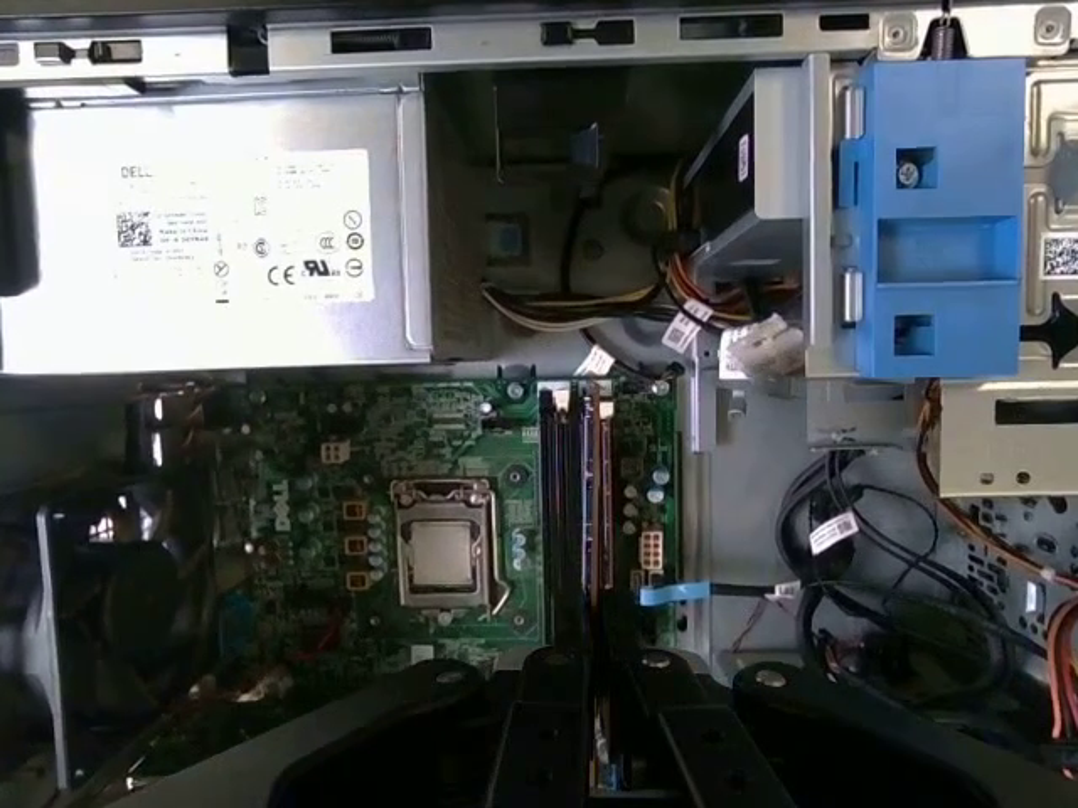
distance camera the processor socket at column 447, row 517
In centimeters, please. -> 33.6 centimeters
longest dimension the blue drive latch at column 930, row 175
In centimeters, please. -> 8.1 centimeters
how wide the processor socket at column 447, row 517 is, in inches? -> 2.0 inches
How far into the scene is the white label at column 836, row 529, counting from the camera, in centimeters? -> 30.8 centimeters
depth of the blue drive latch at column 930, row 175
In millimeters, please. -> 173 millimeters
